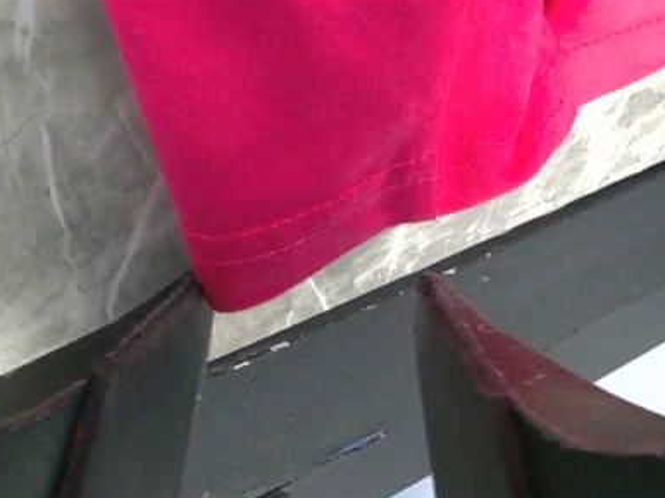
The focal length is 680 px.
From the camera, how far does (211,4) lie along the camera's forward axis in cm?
9.9

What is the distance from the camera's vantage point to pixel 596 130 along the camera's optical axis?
18.4 cm

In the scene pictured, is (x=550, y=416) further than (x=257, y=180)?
No

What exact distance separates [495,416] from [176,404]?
0.063m

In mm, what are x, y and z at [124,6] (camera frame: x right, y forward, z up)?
(-30, 96, 35)

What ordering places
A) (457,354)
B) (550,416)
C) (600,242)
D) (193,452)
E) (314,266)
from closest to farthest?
(550,416) < (457,354) < (314,266) < (193,452) < (600,242)

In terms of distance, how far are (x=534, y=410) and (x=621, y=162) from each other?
147 mm

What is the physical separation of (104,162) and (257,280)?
0.038m

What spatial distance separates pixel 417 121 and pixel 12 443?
0.091 meters

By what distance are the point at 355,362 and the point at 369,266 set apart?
1.46 inches

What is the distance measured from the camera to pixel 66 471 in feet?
0.240

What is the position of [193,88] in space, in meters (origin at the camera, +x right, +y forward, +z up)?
(-0.022, 0.107, 0.026)

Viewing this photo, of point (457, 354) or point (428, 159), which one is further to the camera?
point (428, 159)

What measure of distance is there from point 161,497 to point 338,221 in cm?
6.0

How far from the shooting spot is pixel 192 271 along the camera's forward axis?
0.139 m

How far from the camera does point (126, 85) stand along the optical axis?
114 mm

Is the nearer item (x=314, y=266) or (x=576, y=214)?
(x=314, y=266)

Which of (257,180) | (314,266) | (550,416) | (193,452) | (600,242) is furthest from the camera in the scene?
(600,242)

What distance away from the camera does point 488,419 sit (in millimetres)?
76

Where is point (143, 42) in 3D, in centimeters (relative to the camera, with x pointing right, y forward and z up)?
(-2.9, 10.0, 3.1)

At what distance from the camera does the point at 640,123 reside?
0.192 meters

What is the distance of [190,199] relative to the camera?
121 millimetres

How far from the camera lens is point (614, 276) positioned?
0.792 ft
